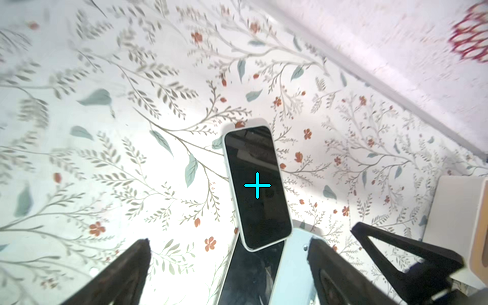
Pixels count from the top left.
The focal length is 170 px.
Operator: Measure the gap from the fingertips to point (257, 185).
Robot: Distance from the fingertips to point (257, 185): 5.8 inches.
